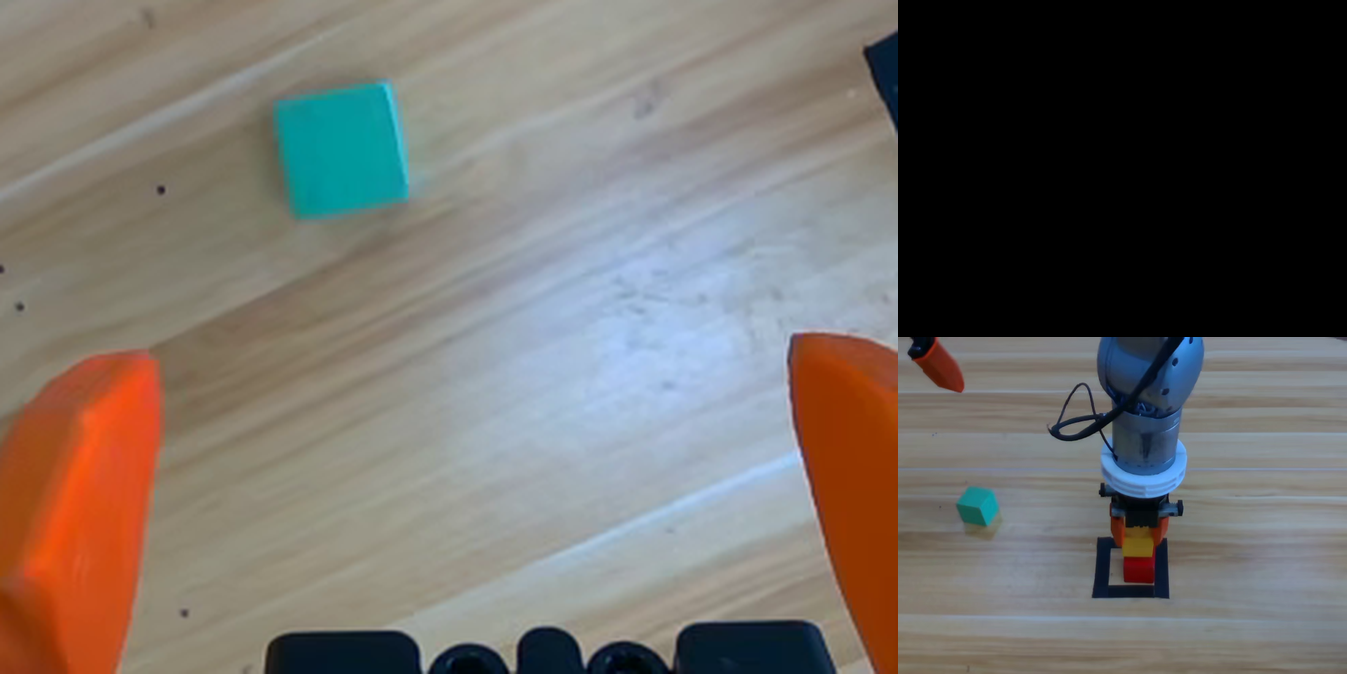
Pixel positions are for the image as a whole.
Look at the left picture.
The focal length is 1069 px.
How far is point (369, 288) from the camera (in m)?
0.402
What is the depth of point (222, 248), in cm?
40.0
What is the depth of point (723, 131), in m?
0.390
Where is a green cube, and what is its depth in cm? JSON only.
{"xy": [339, 152], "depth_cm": 35.4}
